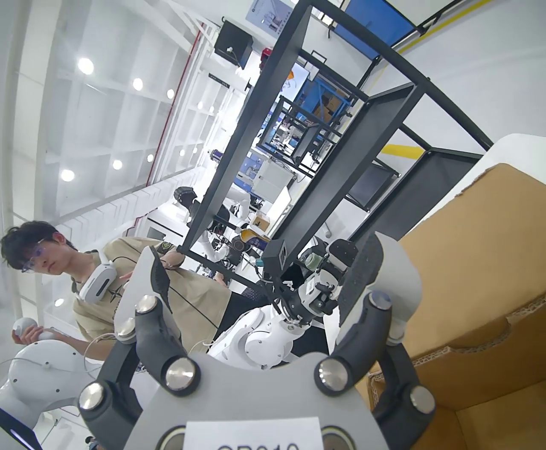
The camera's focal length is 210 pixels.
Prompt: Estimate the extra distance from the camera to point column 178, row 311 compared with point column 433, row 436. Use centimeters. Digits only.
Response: 62.4

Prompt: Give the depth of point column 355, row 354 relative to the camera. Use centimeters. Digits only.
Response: 6.1

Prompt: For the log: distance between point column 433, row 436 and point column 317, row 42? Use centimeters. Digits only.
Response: 391.1

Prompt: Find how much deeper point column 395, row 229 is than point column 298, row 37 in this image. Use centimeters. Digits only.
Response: 31.9

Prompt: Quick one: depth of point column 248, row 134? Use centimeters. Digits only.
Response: 64.6

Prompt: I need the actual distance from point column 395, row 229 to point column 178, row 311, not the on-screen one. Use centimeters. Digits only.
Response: 94.6

